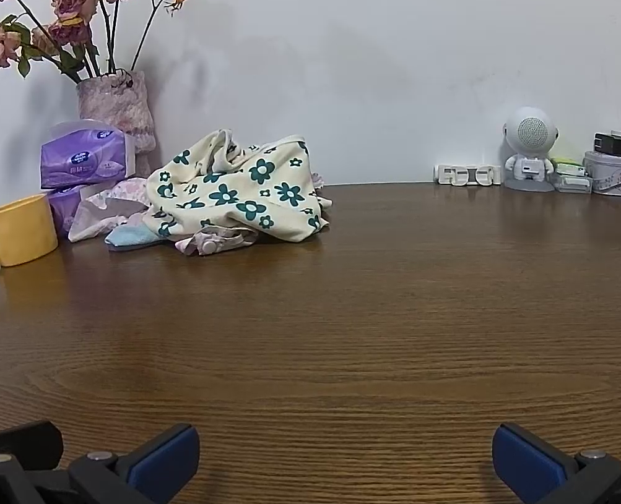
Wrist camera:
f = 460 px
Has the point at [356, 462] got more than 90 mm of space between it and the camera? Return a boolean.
True
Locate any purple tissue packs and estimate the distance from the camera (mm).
[83, 155], 605 mm
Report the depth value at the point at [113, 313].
345 mm
